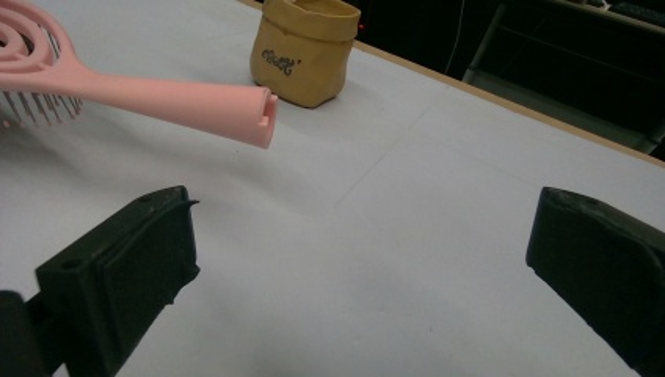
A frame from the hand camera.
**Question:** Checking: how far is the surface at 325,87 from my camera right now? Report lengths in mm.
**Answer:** Approximately 285 mm.

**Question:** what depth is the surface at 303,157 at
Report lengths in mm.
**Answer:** Approximately 237 mm.

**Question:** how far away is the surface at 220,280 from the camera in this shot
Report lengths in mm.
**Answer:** Approximately 152 mm.

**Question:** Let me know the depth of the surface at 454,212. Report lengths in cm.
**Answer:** Approximately 22.4 cm.

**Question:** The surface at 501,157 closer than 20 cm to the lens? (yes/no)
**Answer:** No.

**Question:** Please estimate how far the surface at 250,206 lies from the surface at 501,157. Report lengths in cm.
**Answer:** Approximately 22.3 cm.

